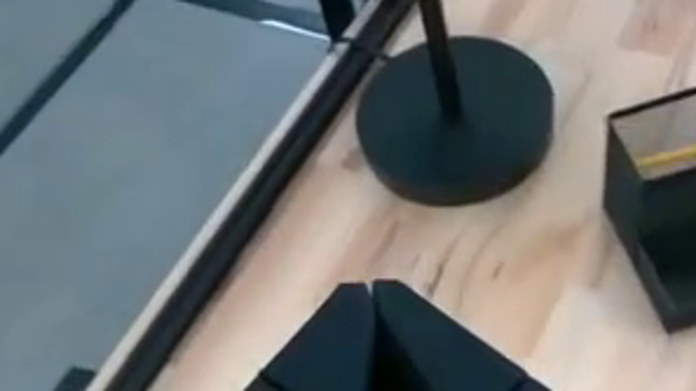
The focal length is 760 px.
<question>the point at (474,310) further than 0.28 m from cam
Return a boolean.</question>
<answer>true</answer>
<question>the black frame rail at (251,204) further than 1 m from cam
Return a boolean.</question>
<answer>false</answer>
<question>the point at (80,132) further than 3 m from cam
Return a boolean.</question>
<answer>false</answer>
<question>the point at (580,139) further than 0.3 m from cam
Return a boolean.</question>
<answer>true</answer>
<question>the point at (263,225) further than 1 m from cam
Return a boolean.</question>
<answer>false</answer>
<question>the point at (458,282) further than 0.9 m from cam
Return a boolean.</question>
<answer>false</answer>
